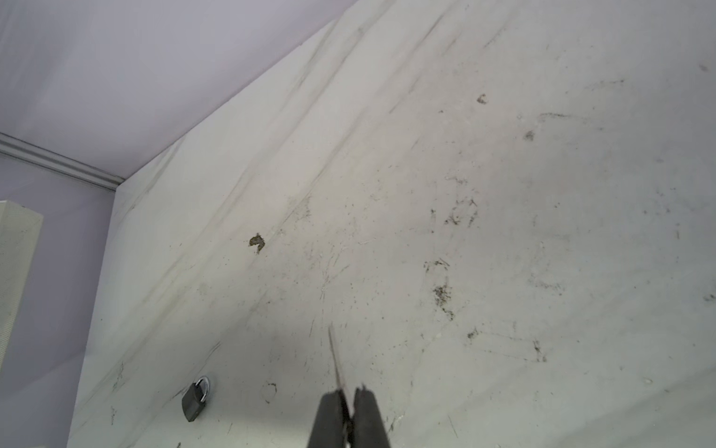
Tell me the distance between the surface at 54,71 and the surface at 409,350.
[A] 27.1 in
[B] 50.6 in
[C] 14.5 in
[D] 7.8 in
[A] 27.1 in
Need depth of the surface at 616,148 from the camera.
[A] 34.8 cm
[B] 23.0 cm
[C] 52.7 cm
[B] 23.0 cm
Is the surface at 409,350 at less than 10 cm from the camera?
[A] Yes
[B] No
[B] No
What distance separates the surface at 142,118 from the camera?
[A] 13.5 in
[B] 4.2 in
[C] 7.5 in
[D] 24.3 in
[D] 24.3 in
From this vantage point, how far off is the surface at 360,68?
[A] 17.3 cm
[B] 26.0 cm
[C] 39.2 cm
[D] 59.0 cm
[C] 39.2 cm
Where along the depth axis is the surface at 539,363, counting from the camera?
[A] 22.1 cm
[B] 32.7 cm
[A] 22.1 cm
